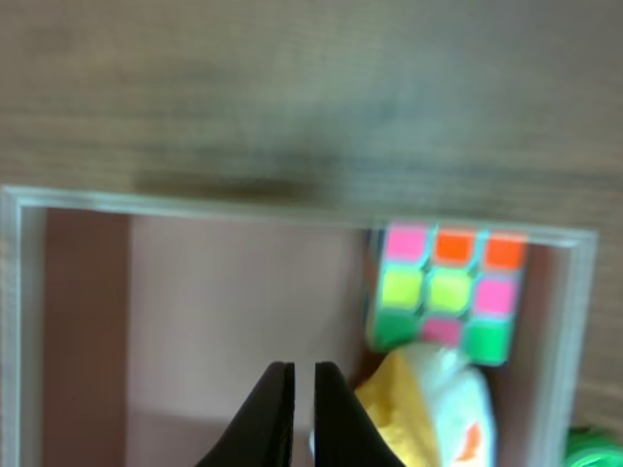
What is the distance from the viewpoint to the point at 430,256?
16.7cm

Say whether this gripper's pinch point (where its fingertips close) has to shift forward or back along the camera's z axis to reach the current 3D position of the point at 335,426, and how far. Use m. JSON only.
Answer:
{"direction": "back", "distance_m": 0.030}

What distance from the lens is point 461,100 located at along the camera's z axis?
22.0 centimetres

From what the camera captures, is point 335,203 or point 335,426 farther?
point 335,203

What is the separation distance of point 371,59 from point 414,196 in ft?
0.246

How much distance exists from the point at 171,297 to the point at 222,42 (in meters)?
0.141

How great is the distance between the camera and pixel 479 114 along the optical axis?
0.220 meters

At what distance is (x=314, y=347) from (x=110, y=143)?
159 mm

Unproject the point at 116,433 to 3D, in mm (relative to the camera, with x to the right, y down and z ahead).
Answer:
(-113, 116, 238)

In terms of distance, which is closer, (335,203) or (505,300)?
(505,300)

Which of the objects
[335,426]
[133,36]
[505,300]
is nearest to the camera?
[335,426]

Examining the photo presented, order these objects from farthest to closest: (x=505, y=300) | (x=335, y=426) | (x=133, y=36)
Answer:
(x=133, y=36), (x=505, y=300), (x=335, y=426)

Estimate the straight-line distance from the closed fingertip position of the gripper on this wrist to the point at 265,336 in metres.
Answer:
0.144

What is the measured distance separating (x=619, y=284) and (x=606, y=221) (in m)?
0.035

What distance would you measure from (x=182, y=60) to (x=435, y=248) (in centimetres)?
16.2

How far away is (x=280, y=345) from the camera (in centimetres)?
23.6

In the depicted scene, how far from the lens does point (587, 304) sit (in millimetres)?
230

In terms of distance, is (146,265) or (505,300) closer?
(505,300)

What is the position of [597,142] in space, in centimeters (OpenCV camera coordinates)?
(14.8, -4.7, 22.1)

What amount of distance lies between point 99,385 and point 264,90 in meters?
0.182

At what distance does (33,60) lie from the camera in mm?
222

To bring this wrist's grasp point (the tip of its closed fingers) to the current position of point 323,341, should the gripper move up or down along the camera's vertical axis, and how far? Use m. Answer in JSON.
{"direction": "down", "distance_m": 0.026}

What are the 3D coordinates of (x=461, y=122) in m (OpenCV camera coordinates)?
(0.078, -0.058, 0.221)

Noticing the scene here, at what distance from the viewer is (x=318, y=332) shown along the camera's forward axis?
23.4 cm

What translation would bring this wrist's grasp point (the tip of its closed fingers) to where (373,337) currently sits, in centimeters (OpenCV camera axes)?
(2.9, 0.8, 7.9)

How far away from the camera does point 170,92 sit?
0.222 m

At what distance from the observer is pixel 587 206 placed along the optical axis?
0.225 meters
